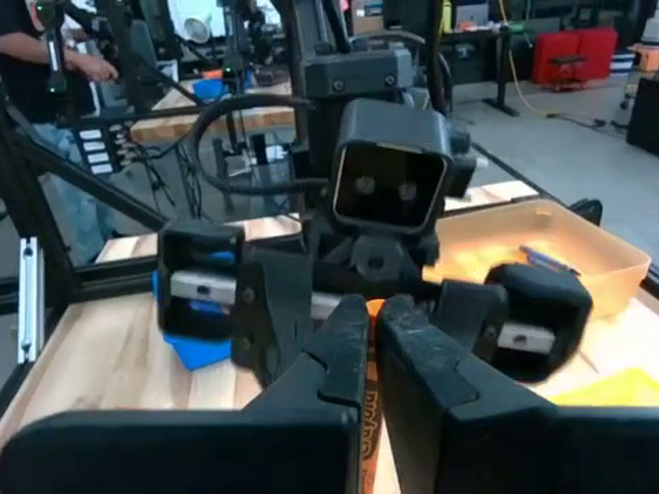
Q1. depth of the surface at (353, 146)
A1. 6.9 inches

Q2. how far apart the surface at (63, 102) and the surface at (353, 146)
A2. 67.8 inches

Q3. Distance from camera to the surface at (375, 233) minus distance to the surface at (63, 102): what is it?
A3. -53.1 inches

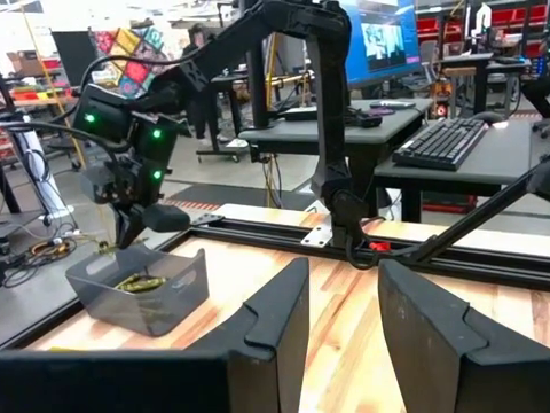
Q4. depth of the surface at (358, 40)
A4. 38.7 inches

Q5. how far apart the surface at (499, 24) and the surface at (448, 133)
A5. 161.2 inches

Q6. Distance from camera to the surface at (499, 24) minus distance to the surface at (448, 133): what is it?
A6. 117.6 inches

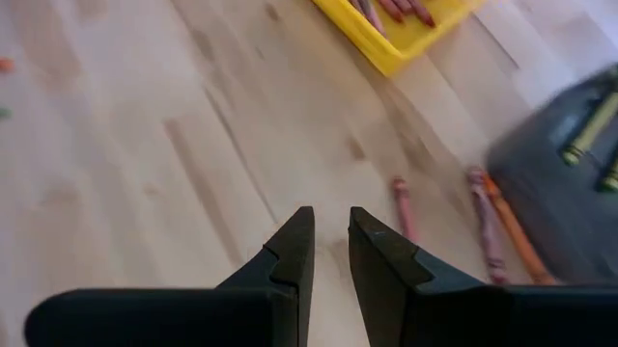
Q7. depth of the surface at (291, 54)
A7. 10.5 inches

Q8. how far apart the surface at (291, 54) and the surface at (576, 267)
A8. 10.2 inches

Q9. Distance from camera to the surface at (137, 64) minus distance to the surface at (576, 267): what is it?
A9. 2.7 inches

